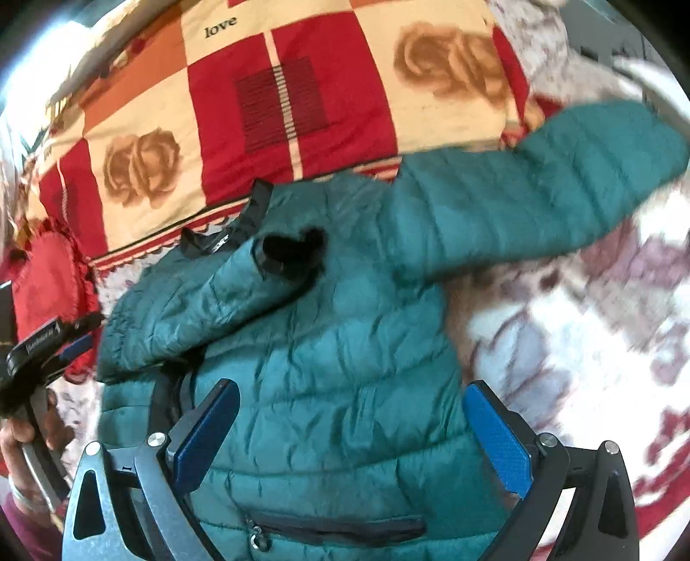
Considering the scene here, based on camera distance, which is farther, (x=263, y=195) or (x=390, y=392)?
(x=263, y=195)

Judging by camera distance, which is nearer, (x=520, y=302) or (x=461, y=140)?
(x=520, y=302)

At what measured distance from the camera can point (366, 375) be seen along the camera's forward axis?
0.154 m

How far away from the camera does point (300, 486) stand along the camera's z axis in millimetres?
127

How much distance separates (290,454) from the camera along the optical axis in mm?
140

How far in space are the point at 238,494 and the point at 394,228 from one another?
0.726ft

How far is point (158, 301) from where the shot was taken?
0.699 ft

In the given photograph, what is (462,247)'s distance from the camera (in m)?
0.173

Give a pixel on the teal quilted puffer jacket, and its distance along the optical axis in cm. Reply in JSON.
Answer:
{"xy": [345, 345], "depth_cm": 17.1}

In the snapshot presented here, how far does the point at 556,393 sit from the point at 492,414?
0.101 m

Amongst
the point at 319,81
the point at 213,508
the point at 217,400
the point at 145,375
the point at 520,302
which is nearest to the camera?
the point at 217,400

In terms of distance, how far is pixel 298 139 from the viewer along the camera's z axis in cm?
30.0

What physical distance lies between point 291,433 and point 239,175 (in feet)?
1.081

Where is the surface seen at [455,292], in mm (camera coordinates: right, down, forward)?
(85, -11, 198)

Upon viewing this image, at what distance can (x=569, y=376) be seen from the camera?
0.132m

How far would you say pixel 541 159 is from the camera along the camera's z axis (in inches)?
7.63

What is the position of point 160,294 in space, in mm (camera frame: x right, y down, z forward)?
(-187, -11, 219)

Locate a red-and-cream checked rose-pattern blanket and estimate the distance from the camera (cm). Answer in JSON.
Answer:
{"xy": [302, 86], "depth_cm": 27.0}

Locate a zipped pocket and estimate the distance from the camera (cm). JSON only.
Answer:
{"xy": [337, 527], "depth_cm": 11.0}

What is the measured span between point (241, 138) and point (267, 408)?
34.4cm
